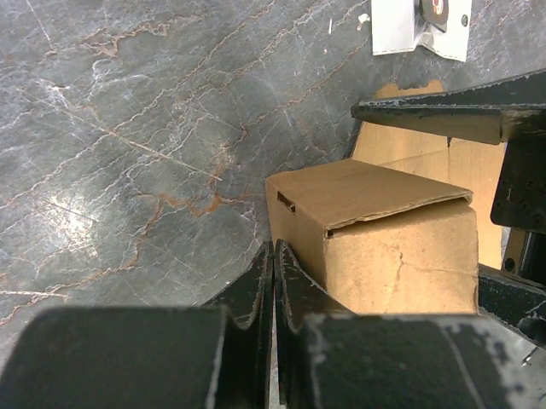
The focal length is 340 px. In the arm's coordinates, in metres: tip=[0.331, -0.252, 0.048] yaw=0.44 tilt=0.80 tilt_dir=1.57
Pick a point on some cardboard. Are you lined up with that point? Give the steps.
Cardboard: pixel (384, 236)
Spot straight below the gripper: (246, 231)
Offset right in the image ≈ 0.012 m
Offset up in the image ≈ 0.018 m
Image right, in the arm's axes = (cos(yaw), sin(yaw)) = (cos(0.44), sin(0.44)) = (0.905, 0.426)
Image up, in the arm's axes = (-sin(yaw), cos(yaw)) = (-0.426, 0.905)
Move = offset right × image right + offset up × image up = 0.012 × (0.905, 0.426) + 0.018 × (-0.426, 0.905) = (0.003, 0.021) m
Goal = tip + move = (0.331, -0.252) + (0.003, 0.021) = (0.334, -0.231) m
Distance to move = √(0.003² + 0.021²) = 0.021 m
Lined up (within 0.02 m)? 0.021 ≥ 0.02, so no
